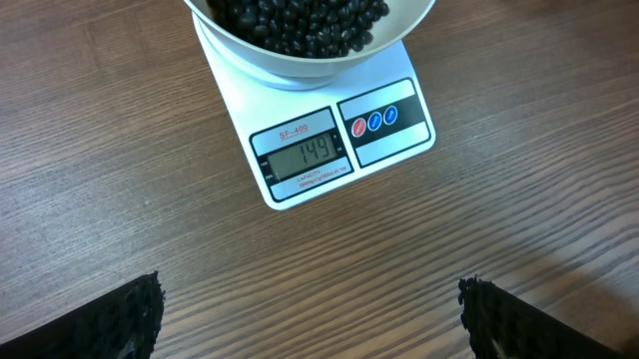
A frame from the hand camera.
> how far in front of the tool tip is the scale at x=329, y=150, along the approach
About 0.168 meters.
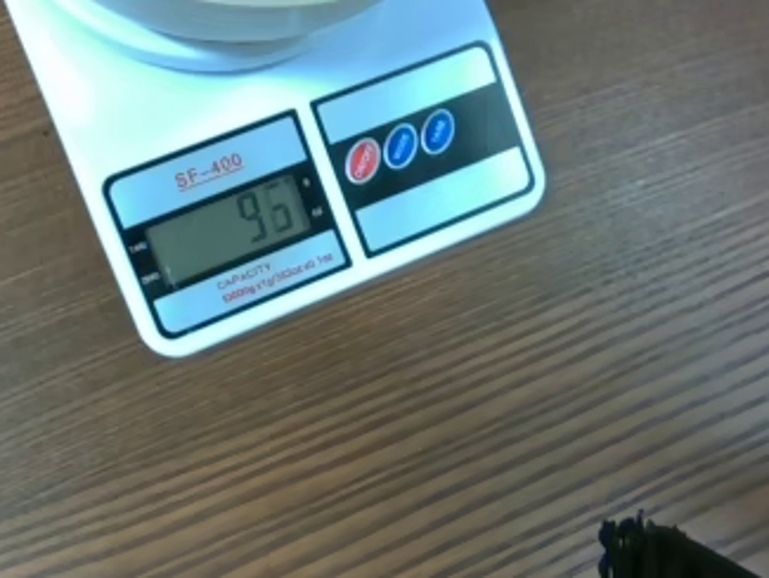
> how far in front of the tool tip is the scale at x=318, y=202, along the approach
About 0.171 meters.
